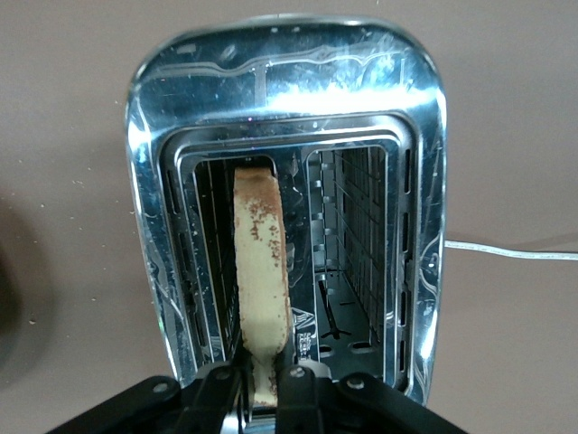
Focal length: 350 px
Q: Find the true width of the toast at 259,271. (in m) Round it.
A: about 0.02 meters
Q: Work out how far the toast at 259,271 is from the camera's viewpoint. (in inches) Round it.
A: about 5 inches
